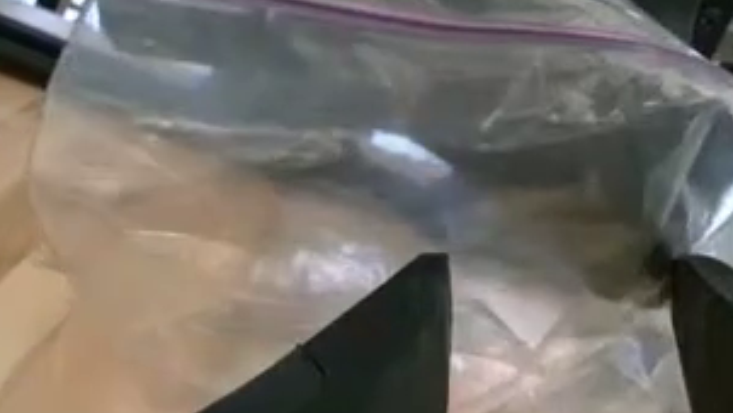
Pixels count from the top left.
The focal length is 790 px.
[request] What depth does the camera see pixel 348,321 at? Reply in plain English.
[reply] Relative to the camera, pixel 348,321 sits at a depth of 84 mm.
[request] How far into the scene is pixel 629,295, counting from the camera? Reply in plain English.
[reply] The camera's distance to pixel 629,295 comes out to 110 mm.
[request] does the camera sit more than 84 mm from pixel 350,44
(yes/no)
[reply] Yes.
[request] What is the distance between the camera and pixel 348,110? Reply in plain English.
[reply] The range from the camera to pixel 348,110 is 114 mm.
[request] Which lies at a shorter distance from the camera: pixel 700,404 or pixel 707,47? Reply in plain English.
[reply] In the depth comparison of pixel 700,404 and pixel 707,47, the closer one is pixel 700,404.
